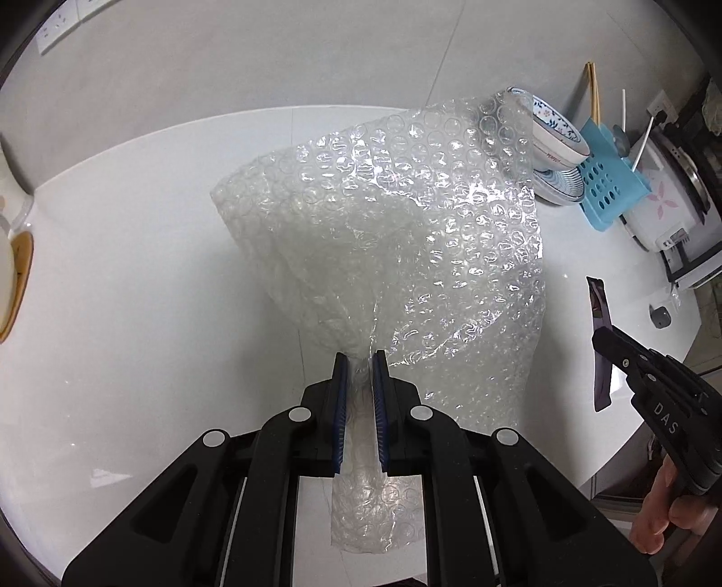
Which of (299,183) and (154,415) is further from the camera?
(154,415)

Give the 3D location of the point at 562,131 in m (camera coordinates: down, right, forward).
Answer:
(-0.266, 0.328, 0.294)

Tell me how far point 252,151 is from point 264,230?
0.202 meters

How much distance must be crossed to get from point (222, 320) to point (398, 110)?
36.6 centimetres

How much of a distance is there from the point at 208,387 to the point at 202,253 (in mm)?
117

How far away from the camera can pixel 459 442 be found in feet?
0.208

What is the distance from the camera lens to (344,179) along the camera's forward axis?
139 mm

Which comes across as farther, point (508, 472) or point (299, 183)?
point (299, 183)

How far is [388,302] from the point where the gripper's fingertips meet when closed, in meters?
0.036

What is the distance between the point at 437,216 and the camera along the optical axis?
0.144m

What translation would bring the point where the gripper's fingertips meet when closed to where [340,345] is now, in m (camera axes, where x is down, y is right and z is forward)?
(-0.012, -0.008, 0.002)

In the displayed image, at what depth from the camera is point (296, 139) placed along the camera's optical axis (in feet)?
0.944

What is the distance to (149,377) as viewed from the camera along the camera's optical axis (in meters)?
0.176

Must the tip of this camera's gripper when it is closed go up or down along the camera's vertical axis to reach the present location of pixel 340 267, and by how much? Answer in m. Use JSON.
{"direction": "up", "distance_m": 0.049}

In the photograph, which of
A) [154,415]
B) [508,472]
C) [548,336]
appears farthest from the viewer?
[548,336]

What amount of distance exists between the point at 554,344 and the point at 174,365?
0.365m

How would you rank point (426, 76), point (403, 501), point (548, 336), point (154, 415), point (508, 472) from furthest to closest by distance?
1. point (426, 76)
2. point (548, 336)
3. point (154, 415)
4. point (403, 501)
5. point (508, 472)

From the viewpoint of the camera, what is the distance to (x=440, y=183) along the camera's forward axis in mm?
146

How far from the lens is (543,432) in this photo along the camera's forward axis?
207 mm

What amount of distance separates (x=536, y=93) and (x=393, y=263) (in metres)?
0.453

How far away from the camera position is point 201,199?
0.241m

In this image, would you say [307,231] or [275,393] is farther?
[275,393]

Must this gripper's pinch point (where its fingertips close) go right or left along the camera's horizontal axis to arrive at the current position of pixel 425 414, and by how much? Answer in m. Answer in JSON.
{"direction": "right", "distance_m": 0.020}

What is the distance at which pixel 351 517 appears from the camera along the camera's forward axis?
11.2 centimetres

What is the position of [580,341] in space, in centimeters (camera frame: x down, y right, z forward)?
(5.3, 26.6, 25.0)

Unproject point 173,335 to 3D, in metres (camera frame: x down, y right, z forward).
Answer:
(0.032, -0.153, 0.192)

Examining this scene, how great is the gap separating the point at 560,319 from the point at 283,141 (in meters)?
0.384
